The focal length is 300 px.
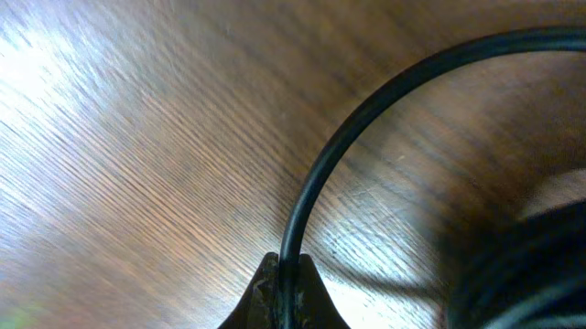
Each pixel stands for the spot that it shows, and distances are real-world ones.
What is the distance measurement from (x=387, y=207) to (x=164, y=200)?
7.9 cm

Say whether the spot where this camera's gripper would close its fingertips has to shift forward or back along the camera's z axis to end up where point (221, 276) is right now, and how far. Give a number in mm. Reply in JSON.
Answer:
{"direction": "forward", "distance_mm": 22}

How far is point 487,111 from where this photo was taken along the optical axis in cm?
8.2

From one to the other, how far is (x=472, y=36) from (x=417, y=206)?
51mm

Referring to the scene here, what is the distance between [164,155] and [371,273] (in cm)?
8.4

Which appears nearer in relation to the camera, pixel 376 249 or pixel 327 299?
pixel 327 299

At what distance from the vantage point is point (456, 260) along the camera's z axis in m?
0.10

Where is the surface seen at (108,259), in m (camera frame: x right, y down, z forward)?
(-0.077, 0.039, 0.122)

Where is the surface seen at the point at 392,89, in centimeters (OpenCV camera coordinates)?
(2.7, -2.1, 8.2)

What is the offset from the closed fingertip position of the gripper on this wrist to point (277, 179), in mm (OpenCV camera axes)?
(-4, -29, 3)

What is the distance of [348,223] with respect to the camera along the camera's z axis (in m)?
0.10

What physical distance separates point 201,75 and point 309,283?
0.07m

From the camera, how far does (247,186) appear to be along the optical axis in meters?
0.10

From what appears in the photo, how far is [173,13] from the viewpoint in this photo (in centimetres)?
8.4

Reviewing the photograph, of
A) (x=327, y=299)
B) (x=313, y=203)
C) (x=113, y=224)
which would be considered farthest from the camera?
(x=113, y=224)

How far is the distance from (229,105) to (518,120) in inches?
3.28

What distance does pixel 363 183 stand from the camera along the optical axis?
9.5 cm

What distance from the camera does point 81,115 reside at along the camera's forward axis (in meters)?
0.10

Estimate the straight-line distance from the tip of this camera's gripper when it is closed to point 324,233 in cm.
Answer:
1.7

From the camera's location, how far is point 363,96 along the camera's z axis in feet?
0.28

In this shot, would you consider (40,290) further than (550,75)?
Yes

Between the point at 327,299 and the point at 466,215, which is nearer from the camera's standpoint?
the point at 327,299

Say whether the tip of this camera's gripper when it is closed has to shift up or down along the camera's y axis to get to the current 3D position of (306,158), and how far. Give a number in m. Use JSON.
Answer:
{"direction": "up", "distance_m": 0.036}

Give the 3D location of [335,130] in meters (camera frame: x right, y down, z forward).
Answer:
(0.013, -0.011, 0.090)

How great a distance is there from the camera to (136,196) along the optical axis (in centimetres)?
10.9

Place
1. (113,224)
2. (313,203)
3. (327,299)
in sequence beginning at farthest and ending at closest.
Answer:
(113,224)
(313,203)
(327,299)

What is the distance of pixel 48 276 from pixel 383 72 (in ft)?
0.53
